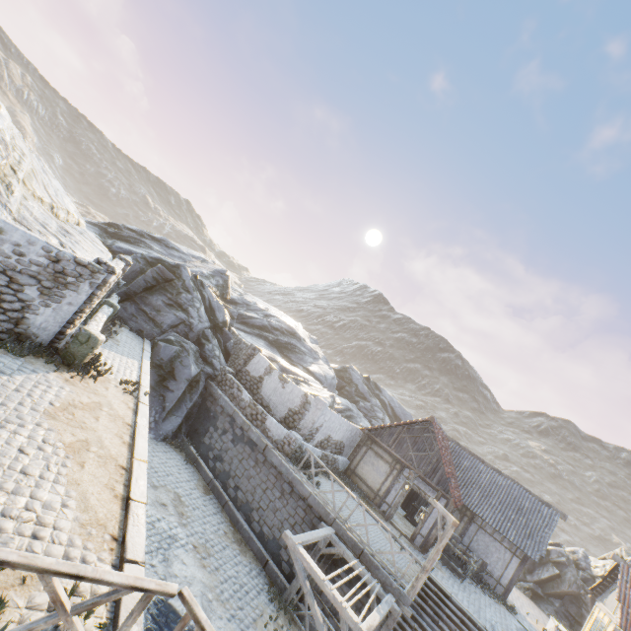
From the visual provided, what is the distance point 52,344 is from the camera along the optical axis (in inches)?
377

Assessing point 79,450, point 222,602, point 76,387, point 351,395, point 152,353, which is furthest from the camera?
point 351,395

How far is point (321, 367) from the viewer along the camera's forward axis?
33.3 meters

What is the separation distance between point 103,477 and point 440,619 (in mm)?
14155

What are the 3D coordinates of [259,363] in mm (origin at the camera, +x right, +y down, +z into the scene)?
(-3437, 2951, 19469)

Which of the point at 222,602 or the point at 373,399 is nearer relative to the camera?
the point at 222,602

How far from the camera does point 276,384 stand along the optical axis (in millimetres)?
18297

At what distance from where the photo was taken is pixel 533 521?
62.1ft

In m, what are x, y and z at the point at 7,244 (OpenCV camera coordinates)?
(-7.50, -1.74, 7.68)

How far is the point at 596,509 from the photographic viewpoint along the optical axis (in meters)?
76.1

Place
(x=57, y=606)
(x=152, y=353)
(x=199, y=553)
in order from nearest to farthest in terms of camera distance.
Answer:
(x=57, y=606) < (x=199, y=553) < (x=152, y=353)

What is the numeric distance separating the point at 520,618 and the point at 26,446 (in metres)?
24.2

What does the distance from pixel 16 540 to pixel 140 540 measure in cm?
183

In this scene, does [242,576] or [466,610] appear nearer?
[242,576]

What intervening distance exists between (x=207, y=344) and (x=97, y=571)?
16.7m

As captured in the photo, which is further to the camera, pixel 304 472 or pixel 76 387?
pixel 304 472

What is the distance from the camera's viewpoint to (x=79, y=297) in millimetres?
9539

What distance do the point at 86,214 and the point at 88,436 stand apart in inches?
3279

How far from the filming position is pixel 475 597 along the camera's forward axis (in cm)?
1531

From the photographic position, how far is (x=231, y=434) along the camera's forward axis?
16.7 m

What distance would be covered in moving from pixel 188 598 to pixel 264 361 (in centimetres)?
1549

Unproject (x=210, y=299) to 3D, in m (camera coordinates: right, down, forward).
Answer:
(-7.13, -1.11, 21.44)

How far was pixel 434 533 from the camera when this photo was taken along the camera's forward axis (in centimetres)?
1608
